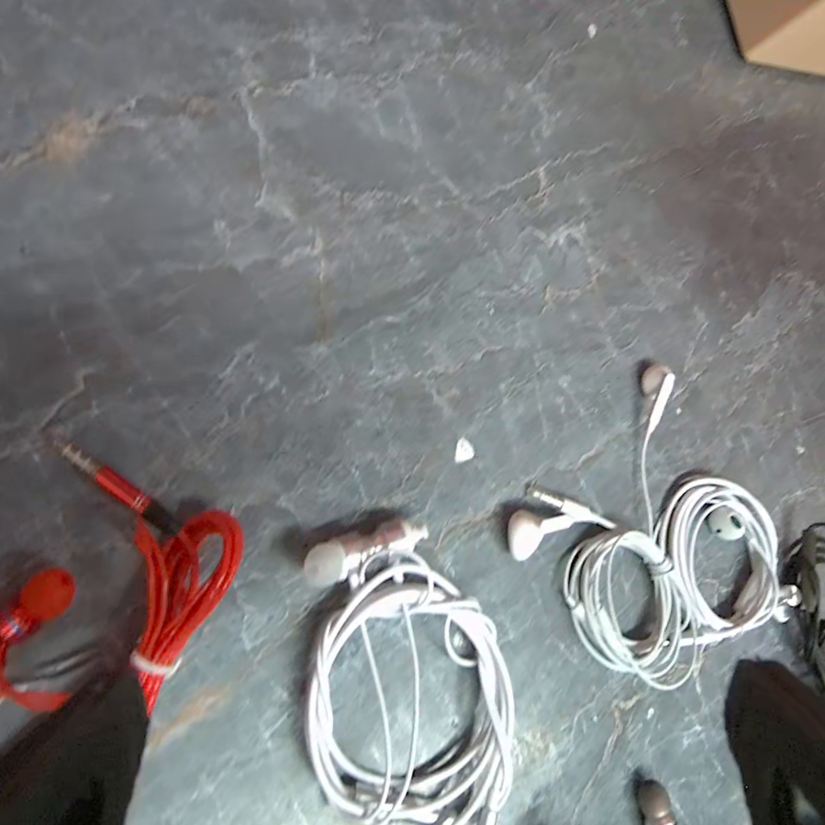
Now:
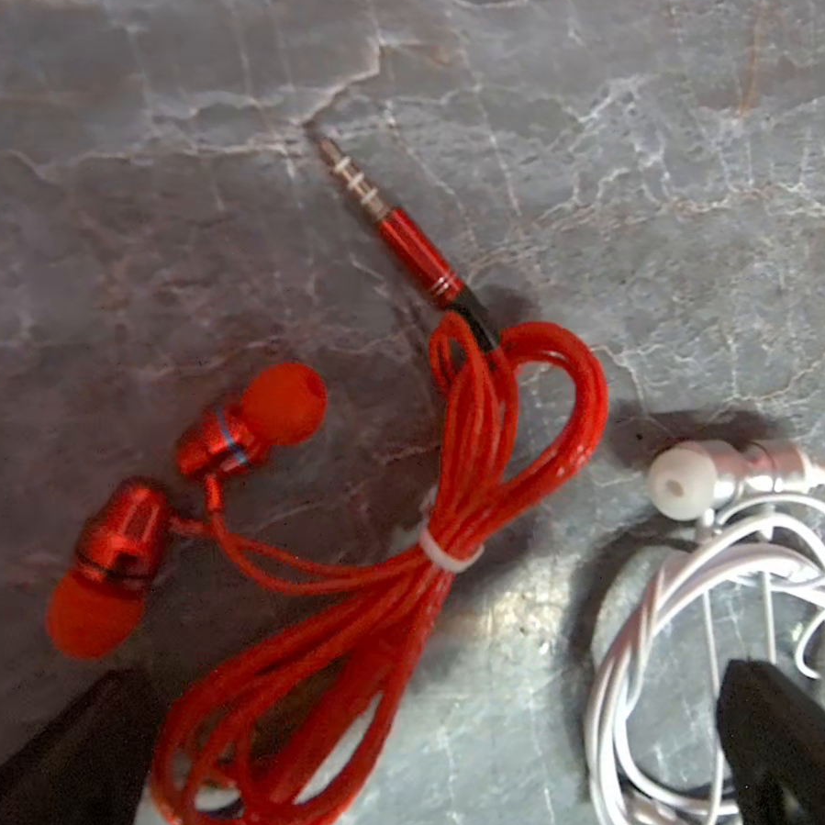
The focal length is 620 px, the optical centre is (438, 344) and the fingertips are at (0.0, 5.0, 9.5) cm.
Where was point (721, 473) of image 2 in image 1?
[349, 551]
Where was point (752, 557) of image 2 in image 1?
[384, 597]
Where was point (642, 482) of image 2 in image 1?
[303, 573]
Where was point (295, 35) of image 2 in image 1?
[27, 385]
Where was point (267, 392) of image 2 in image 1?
[34, 591]
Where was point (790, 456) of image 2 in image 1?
[397, 529]
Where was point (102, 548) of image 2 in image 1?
out of view
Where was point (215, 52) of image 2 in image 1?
out of view
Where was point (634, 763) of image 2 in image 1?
[354, 764]
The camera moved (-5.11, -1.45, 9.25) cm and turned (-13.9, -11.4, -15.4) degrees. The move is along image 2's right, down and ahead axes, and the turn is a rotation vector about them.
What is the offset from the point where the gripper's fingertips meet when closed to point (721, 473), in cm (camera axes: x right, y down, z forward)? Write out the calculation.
In image 1: (349, 551)
Lens distortion: small
Corrected for the turn = (349, 551) rotated by (13.9, 11.4, 15.4) degrees = (444, 380)
Parallax in x = 444 - 721 = -277 px
Pixels from centre = 444 - 438 = 6 px
Depth = (focal length * move right - pixels from centre * move ahead) / parallax = (620 * (-5.11) - 6 * 9.25) / (-277) = (-3168.2 - 55.5) / (-277) = -3223.7 / (-277) = 11.6 cm
Right of the camera = (x - centre x) * depth / focal length = (721 - 438) * 11.6 / 620 = 5.3 cm
Down from the camera = (y - centre y) * depth / focal length = (473 - 344) * 11.6 / 620 = 2.4 cm
Offset = (right, down, depth) - fingertips = (5.3, 2.4, 11.6) - (0.0, 5.0, 9.5) = (5.3, -2.6, 2.1) cm
Between the fingers? no
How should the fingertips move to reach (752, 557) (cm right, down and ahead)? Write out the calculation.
In image 1: (384, 597)
Lens distortion: small
Corrected for the turn = (384, 597) rotated by (13.9, 11.4, 15.4) degrees = (465, 429)
Parallax in x = 465 - 752 = -287 px
Pixels from centre = 465 - 438 = 27 px
Depth = (focal length * move right - pixels from centre * move ahead) / parallax = (620 * (-5.11) - 27 * 9.25) / (-287) = (-3168.2 - 249.75) / (-287) = -3417.95 / (-287) = 11.9 cm
Right of the camera: about 6.0 cm
Down from the camera: about 3.8 cm
Offset = (right, down, depth) - fingertips = (6.0, 3.8, 11.9) - (0.0, 5.0, 9.5) = (6.0, -1.2, 2.4) cm
Between the fingers? no
